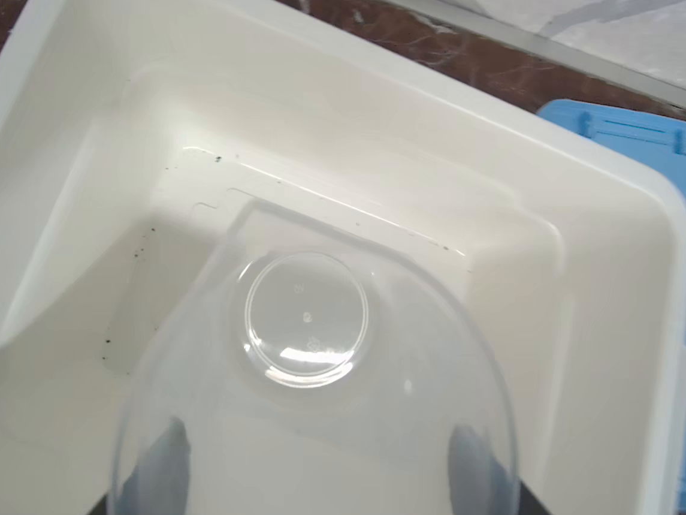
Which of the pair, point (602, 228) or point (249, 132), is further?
point (249, 132)

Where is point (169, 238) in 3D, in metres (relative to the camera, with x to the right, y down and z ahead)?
(-0.141, -0.015, 0.319)

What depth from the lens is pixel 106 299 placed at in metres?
0.29

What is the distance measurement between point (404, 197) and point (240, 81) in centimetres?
15.0

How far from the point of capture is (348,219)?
35.1cm

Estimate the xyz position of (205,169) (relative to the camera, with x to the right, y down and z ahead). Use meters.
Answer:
(-0.117, -0.070, 0.327)

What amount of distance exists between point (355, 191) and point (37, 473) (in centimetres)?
26.2

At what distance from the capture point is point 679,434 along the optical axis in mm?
208

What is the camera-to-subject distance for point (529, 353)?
0.27 m

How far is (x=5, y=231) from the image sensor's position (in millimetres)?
174

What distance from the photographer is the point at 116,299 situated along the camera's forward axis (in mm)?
303

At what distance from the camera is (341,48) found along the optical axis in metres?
0.18

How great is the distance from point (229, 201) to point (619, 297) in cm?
26.9

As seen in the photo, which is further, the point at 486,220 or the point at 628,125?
the point at 628,125

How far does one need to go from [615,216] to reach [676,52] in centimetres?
33.4

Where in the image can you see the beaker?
(308, 359)

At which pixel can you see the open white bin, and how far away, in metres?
(71, 110), 0.194 metres

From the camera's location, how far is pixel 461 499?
90 millimetres

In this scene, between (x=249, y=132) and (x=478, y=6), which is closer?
(x=249, y=132)
